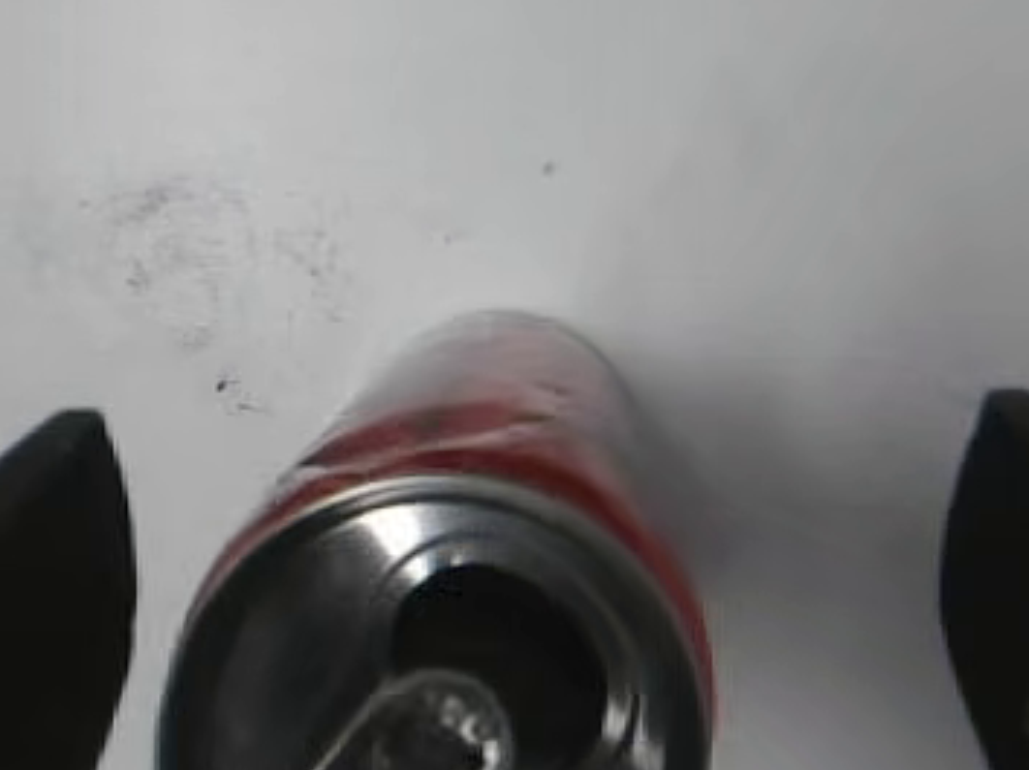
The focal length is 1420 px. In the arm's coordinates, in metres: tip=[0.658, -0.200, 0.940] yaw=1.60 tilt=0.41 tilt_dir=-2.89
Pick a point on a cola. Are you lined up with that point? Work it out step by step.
Cola: at (434, 678)
Where the gripper would land: (561, 479)
Gap right in the picture: about -0.012 m
Gap up in the picture: about -0.018 m
Picture right, in the arm's axes = (cos(yaw), sin(yaw)) = (cos(1.60), sin(1.60)) = (-0.029, 1.000)
Picture up, in the arm's axes = (-sin(yaw), cos(yaw)) = (-1.000, -0.029)
Move = gap right * picture right + gap up * picture up = -0.012 * (-0.029, 1.000) + (-0.018) * (-1.000, -0.029) = (0.018, -0.011) m
Goal = tip + move = (0.658, -0.200) + (0.018, -0.011) = (0.676, -0.211) m
Length of the move = sqrt(0.018^2 + (-0.011)^2) = 0.021 m
Lined up (within 0.02 m)? 0.021 >= 0.02, so no
